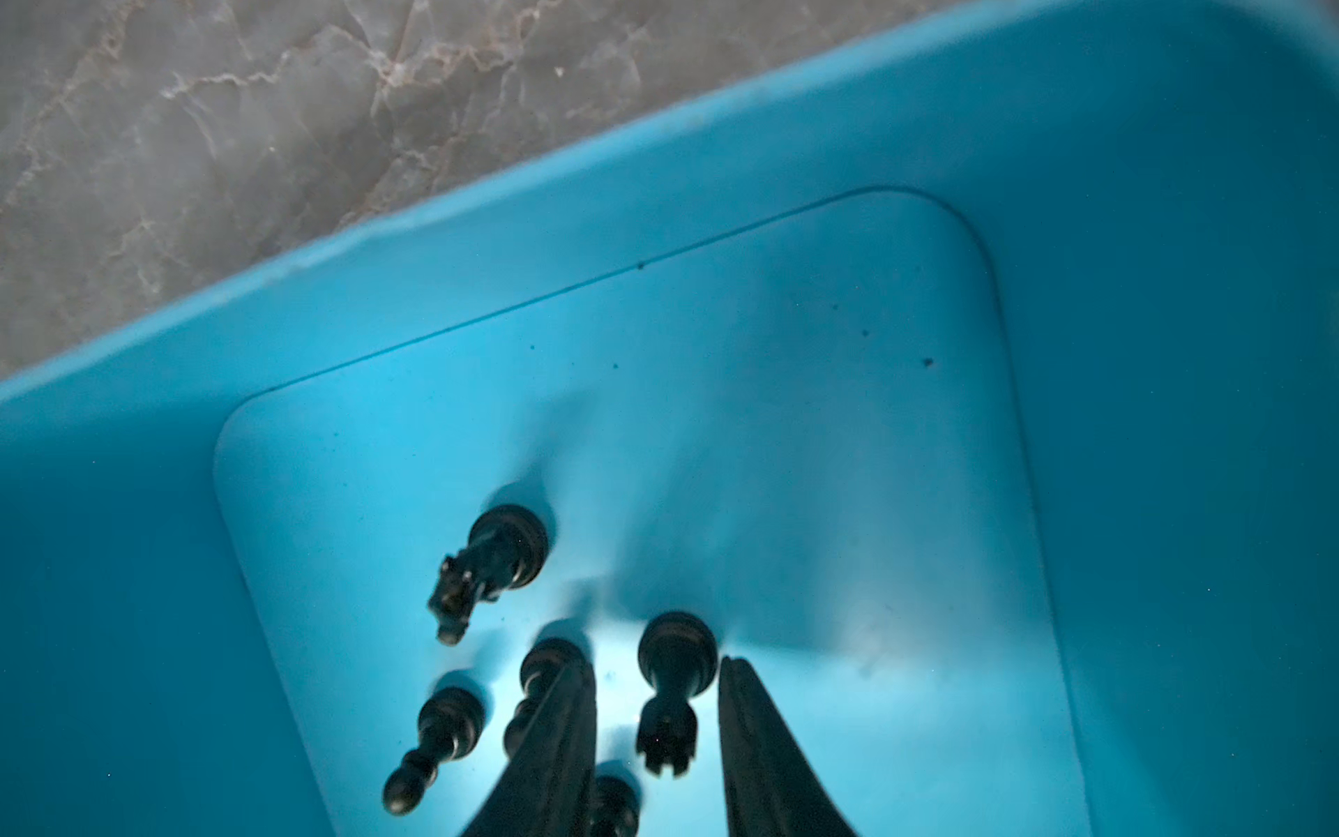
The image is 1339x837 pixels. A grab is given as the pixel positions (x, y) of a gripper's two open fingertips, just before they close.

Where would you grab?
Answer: [[449, 488], [554, 618]]

